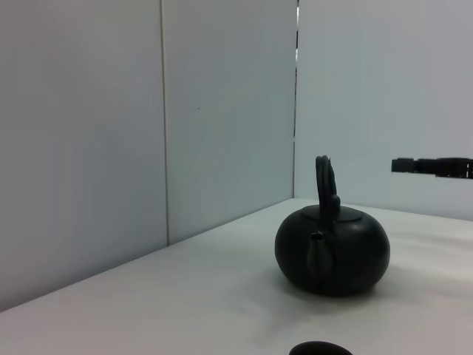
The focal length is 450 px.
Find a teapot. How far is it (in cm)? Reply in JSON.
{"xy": [332, 252], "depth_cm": 47.9}
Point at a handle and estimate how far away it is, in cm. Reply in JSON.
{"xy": [325, 186], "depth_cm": 49.0}
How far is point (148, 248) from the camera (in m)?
0.673
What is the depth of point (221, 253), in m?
0.667
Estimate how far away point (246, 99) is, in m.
0.830
